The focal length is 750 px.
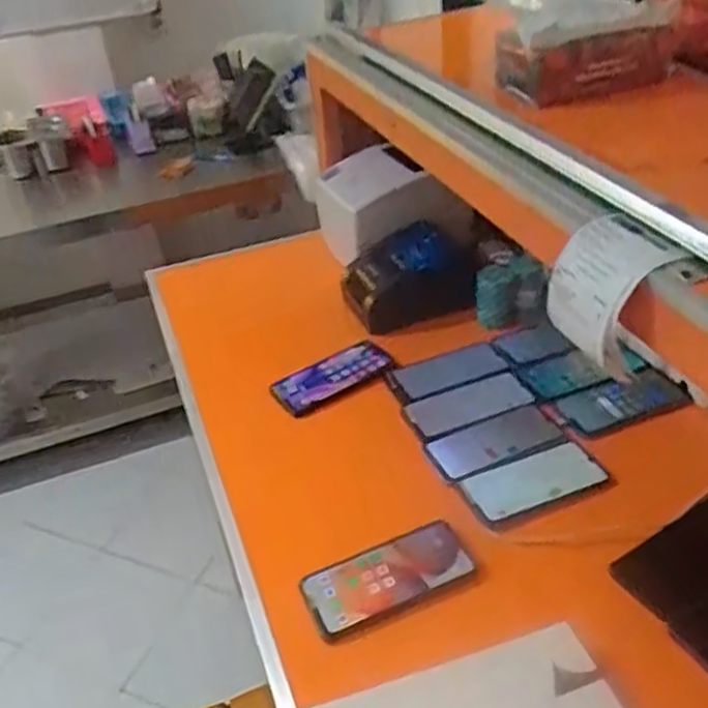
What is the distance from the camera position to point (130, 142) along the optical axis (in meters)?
2.062

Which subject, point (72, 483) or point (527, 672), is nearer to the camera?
point (527, 672)

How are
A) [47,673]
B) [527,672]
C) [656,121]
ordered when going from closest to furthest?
[527,672] < [656,121] < [47,673]

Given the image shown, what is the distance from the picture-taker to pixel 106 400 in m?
2.196

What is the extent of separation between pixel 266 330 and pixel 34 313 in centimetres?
147.1

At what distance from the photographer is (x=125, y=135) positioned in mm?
2088

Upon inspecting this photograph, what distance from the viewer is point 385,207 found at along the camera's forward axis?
121.3 cm

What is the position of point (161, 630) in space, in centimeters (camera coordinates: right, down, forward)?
(-50.0, 72.1, 196.1)

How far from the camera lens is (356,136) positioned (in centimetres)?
128.1

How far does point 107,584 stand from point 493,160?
1.508 metres

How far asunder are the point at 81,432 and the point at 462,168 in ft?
4.533

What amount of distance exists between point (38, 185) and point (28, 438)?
2.371 ft

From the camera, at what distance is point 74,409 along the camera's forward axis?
2147mm

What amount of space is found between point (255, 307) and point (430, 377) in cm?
53.6

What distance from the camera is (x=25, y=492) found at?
212.6 centimetres

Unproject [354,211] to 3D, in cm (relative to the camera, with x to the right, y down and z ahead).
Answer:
(0.1, -22.9, 121.2)

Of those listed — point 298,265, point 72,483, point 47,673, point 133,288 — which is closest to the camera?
point 298,265

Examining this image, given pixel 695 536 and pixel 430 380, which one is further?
pixel 430 380

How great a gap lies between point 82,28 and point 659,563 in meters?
2.090

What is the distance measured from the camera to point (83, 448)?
2.136 meters

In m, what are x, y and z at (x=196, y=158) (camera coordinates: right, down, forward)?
(-0.407, -0.504, 1.943)

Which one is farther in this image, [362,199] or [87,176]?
[87,176]

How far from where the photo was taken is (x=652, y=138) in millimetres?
984
